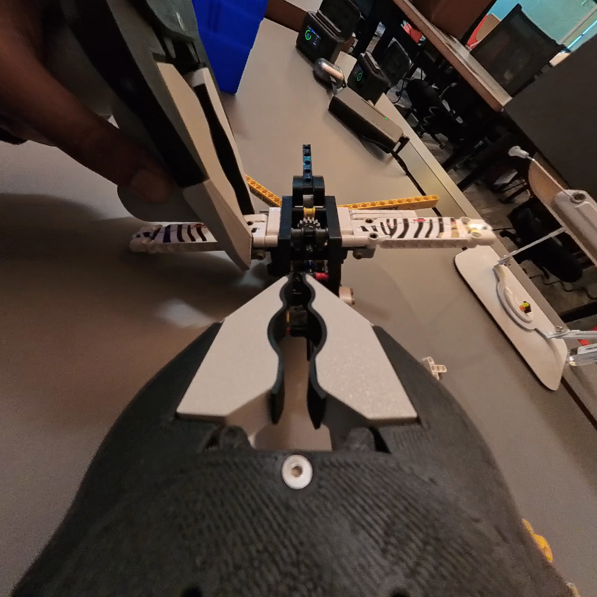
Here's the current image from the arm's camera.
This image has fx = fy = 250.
how far away is the point at (x=25, y=220) from the camera in this shot
1. 454 mm 2. 153 mm 3. 264 mm
2
Which is nearest the camera out of the point at (x=382, y=0) and the point at (x=525, y=516)?
1. the point at (x=382, y=0) 2. the point at (x=525, y=516)
2
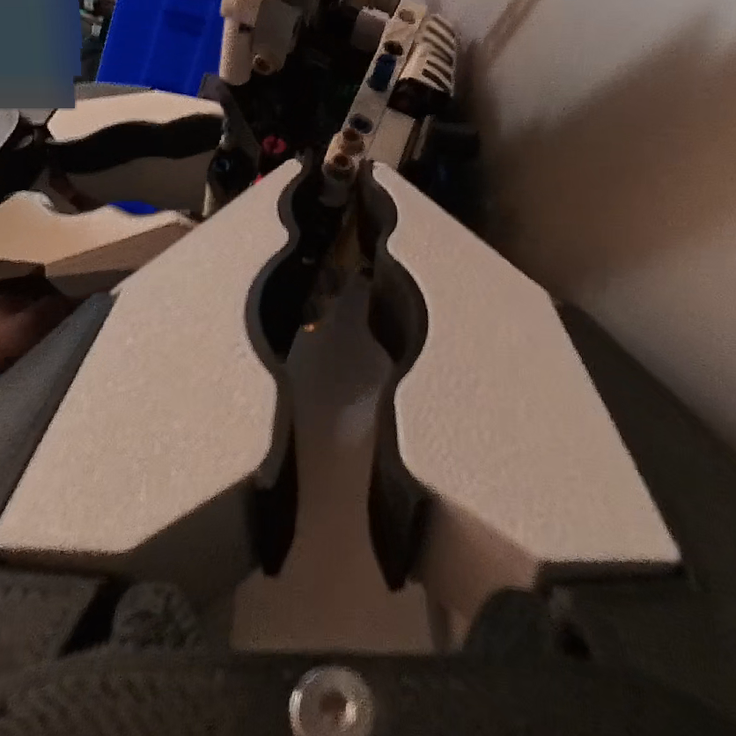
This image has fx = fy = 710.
how far away is the point at (x=498, y=5) from the camera in this shot
1. 85 mm 2. 181 mm 3. 821 mm 4. 385 mm
2
Which is nearest the camera out of the point at (x=387, y=266) and the point at (x=33, y=634)?
1. the point at (x=33, y=634) 2. the point at (x=387, y=266)
1
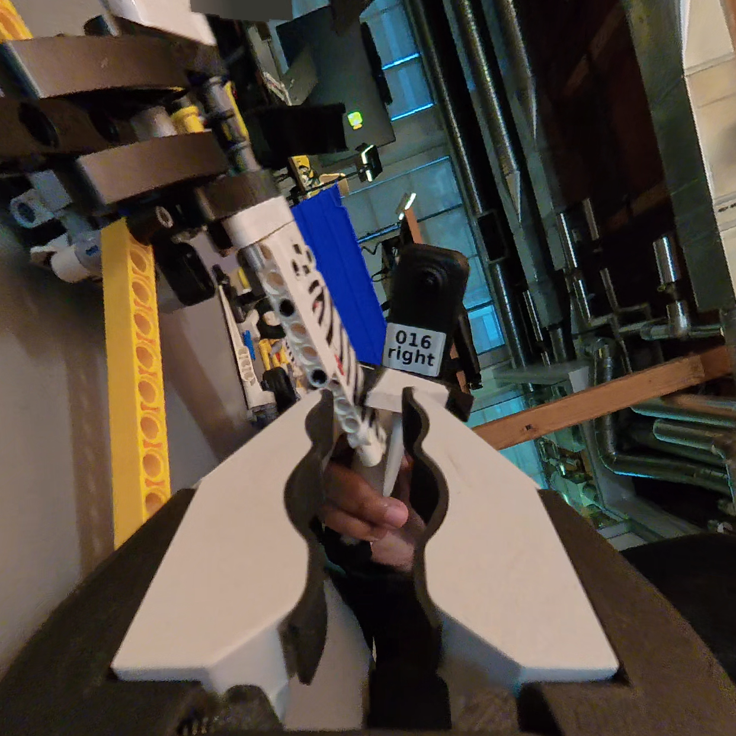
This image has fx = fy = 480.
how far away is the point at (x=505, y=677) from the camera in this shot
1. 234 mm 2. 116 mm 3. 29 mm 4. 58 mm
4
Which is nearest the camera out of the point at (x=575, y=67) and the point at (x=9, y=66)?
1. the point at (x=9, y=66) 2. the point at (x=575, y=67)
1
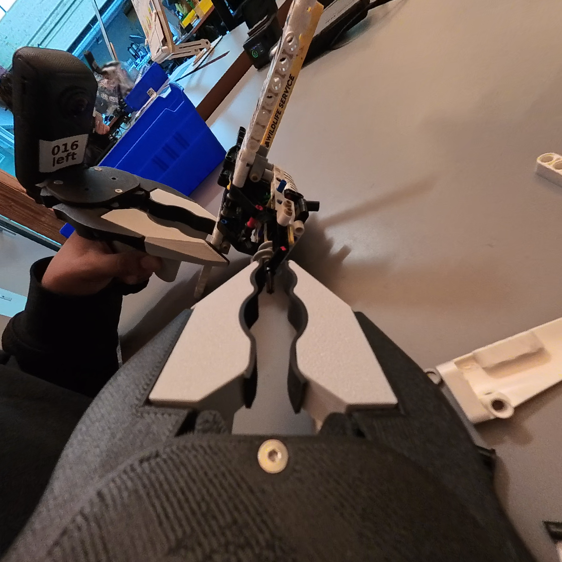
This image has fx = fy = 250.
how far away is the point at (x=221, y=13) from the camera in this shot
1. 2315 mm 2. 1178 mm 3. 840 mm 4. 1652 mm
2
Which is nearest the camera out of the point at (x=398, y=330) and the point at (x=544, y=508)?
1. the point at (x=544, y=508) 2. the point at (x=398, y=330)
1
